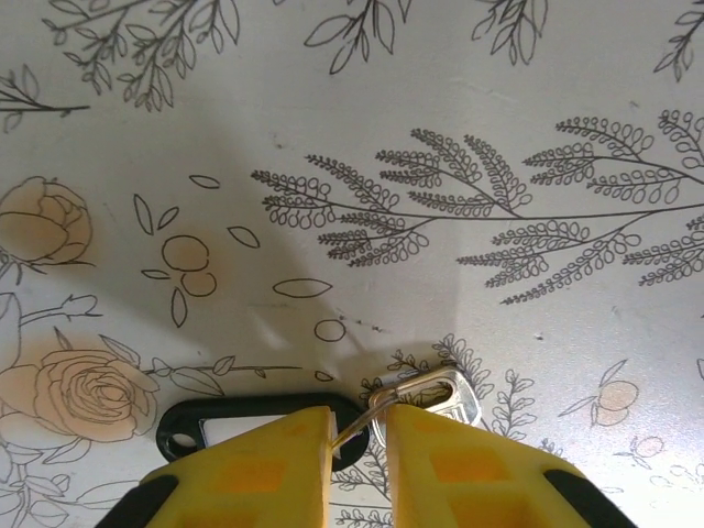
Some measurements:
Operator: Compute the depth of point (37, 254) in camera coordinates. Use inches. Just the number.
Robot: 3.2
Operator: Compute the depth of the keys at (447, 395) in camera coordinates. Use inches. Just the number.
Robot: 3.8
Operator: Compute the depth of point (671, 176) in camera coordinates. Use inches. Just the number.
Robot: 3.1
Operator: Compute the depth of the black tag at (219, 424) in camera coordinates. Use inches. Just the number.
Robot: 3.8
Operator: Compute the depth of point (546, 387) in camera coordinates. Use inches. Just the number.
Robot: 3.8
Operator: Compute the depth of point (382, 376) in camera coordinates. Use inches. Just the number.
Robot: 3.7
